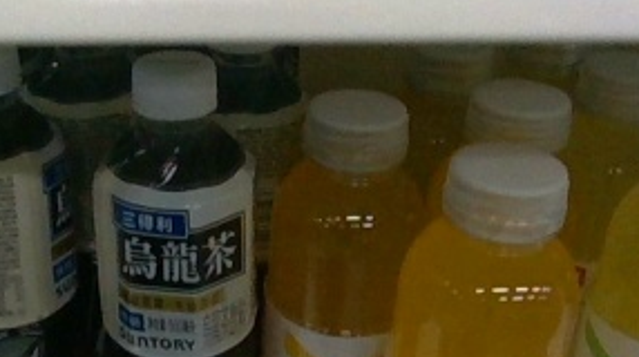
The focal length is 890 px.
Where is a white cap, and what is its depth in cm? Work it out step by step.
Pixel: (506, 188)
Opposite edges: (443, 193), (566, 193)
Size in the image = 566 - 443 = 123 px
Real size ≈ 4.0 cm
Distance from the camera = focal length * real size / size in the image = 890 * 4.0 / 123 = 28.9 cm
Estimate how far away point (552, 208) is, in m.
0.296
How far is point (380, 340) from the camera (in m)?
0.355
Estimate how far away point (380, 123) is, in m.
0.330
